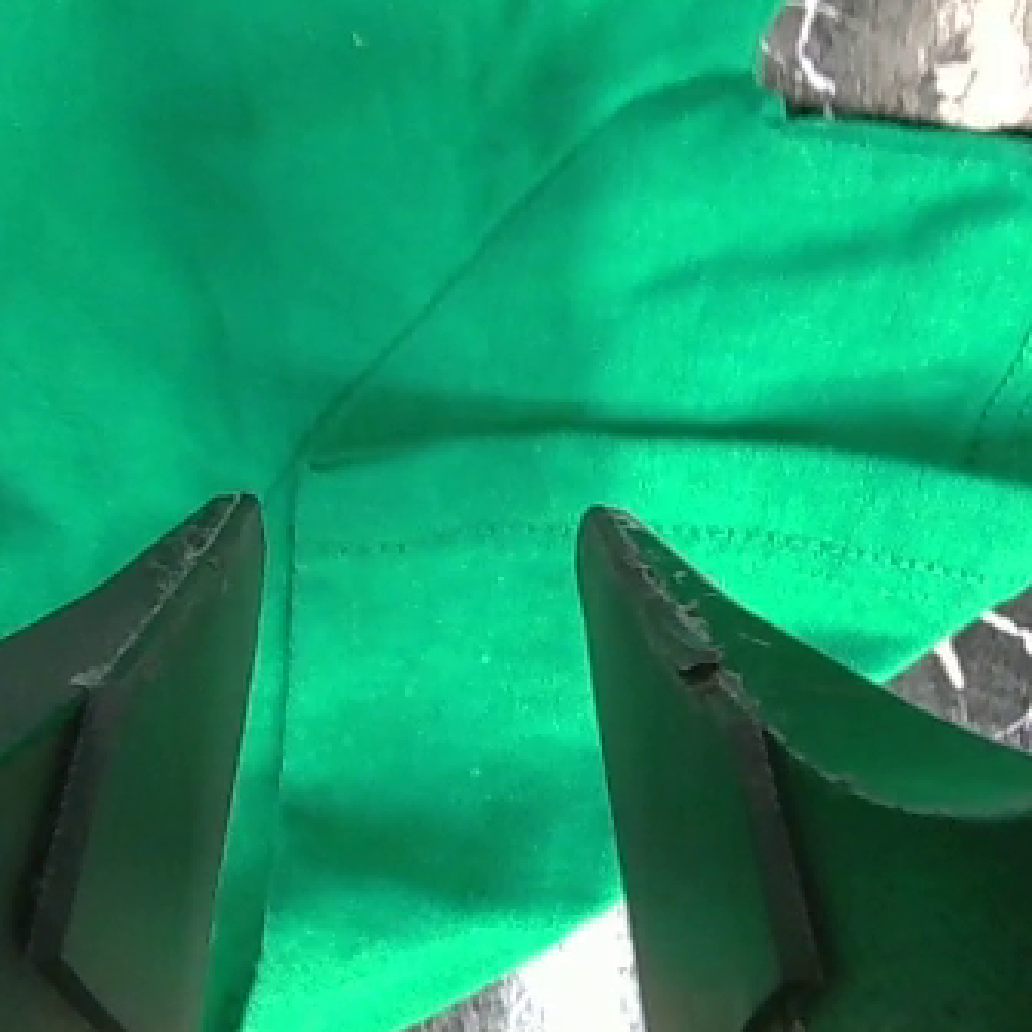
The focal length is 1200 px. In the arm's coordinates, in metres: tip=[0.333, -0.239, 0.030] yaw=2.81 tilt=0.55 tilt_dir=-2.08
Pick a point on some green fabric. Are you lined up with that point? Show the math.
Green fabric: pixel (50, 93)
Spot straight below the gripper: (412, 514)
Gap right in the picture: about -0.042 m
Gap up in the picture: about 0.054 m
Picture right, in the arm's axes = (cos(yaw), sin(yaw)) = (cos(2.81), sin(2.81)) = (-0.946, 0.326)
Picture up, in the arm's axes = (-sin(yaw), cos(yaw)) = (-0.326, -0.946)
Move = gap right * picture right + gap up * picture up = -0.042 * (-0.946, 0.326) + 0.054 * (-0.326, -0.946) = (0.022, -0.065) m
New position = tip + move = (0.333, -0.239) + (0.022, -0.065) = (0.355, -0.304) m
Length of the move = sqrt(0.022^2 + (-0.065)^2) = 0.069 m
Lined up (within 0.02 m)? 0.069 >= 0.02, so no
